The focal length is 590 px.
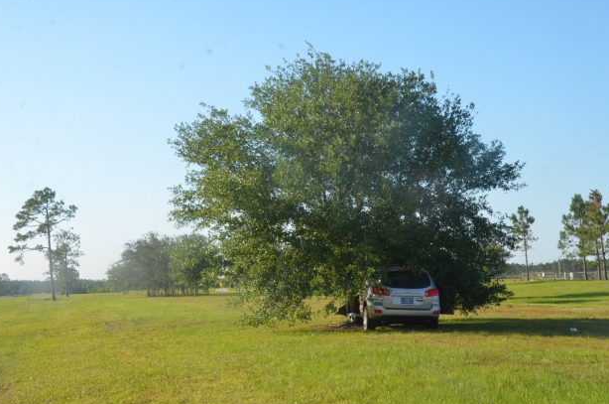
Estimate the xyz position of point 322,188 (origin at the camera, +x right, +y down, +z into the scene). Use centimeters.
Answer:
(53, -40, 1707)

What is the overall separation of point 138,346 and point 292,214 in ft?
18.3

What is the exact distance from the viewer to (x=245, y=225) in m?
17.8

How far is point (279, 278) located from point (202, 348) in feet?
14.0

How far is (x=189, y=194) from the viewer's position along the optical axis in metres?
19.2

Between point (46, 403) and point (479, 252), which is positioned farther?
point (479, 252)

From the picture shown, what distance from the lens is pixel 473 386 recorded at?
797 cm

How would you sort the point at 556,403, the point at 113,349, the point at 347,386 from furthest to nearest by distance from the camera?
1. the point at 113,349
2. the point at 347,386
3. the point at 556,403

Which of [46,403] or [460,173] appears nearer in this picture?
[46,403]

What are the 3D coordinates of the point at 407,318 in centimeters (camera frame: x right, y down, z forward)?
(298, 336, 1718)

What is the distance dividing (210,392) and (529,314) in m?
19.6

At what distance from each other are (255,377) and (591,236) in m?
74.4

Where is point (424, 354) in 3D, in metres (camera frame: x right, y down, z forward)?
(2.26, 2.88, 11.17)

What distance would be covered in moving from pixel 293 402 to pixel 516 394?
2834 mm

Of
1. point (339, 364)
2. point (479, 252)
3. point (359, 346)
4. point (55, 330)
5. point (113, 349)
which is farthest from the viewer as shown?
point (55, 330)

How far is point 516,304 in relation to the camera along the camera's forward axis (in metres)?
34.3

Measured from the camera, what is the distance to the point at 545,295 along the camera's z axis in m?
43.1

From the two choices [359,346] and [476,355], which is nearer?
[476,355]

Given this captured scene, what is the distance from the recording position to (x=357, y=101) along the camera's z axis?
687 inches

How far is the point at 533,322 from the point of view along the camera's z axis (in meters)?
19.9

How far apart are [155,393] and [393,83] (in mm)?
12531

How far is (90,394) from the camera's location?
30.3 ft

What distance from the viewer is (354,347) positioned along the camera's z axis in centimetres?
1289
